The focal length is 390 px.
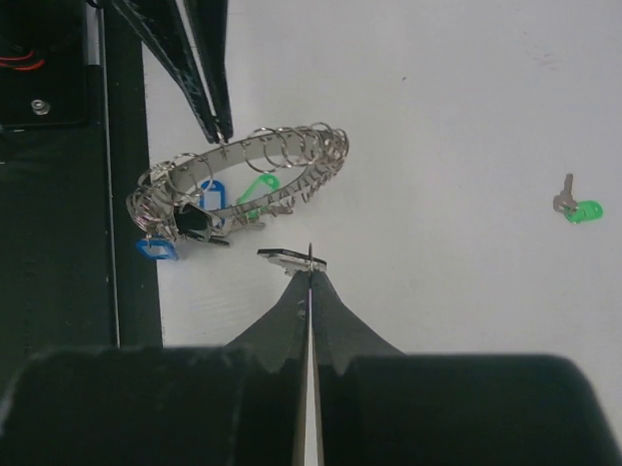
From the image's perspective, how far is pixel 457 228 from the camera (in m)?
0.394

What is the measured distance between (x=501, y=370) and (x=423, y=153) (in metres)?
0.403

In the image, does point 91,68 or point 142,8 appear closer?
point 142,8

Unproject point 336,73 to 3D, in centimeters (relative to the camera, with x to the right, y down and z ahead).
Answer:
(2.8, -17.1, 41.7)

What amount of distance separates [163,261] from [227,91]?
20.7cm

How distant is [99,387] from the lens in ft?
0.104

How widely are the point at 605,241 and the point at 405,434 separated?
1.660 feet

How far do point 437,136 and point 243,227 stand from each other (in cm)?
23.1

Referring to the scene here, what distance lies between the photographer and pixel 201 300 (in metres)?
0.332

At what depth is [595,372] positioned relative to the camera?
0.380m

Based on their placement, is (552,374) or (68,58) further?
(68,58)

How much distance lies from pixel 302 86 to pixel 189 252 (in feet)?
0.676

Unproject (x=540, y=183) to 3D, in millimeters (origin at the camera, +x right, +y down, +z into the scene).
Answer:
(255, -55, 427)

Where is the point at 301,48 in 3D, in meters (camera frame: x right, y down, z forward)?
(-0.011, -0.198, 0.417)

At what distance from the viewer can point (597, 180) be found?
443 millimetres

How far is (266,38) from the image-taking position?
0.413m

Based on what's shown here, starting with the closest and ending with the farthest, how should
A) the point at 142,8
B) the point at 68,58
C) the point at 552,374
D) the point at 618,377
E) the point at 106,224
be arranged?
the point at 552,374 → the point at 142,8 → the point at 106,224 → the point at 68,58 → the point at 618,377

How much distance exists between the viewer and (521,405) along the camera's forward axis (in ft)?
0.100

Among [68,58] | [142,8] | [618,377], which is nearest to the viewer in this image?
[142,8]

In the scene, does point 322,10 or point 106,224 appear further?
point 322,10

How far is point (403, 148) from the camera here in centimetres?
40.7

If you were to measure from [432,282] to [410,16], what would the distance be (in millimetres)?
315

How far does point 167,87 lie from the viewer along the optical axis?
377 mm
